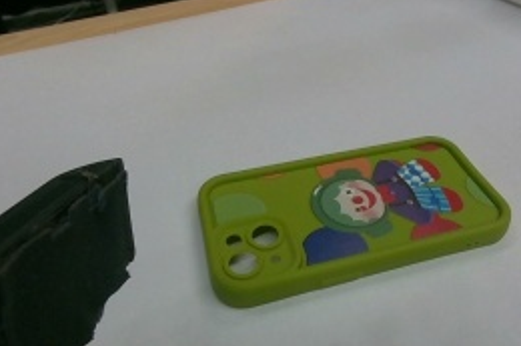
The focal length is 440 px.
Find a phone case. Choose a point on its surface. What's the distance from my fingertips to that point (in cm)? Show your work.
Where the fingertips would meet: pixel (341, 191), depth ≈ 11.4 cm
Phone case: pixel (321, 221), depth ≈ 21.2 cm
Forward = object depth - fingertip depth = 21.2 - 11.4 = 9.8 cm
Right of the fingertips ≈ -0.1 cm
Down from the fingertips ≈ 2.1 cm
Straight-line distance = √(forward² + right² + down²) = √(9.8² + (-0.1)² + 2.1²) = 10.0 cm
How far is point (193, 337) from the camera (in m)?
0.178
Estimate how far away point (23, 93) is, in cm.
31.4
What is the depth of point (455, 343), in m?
0.178
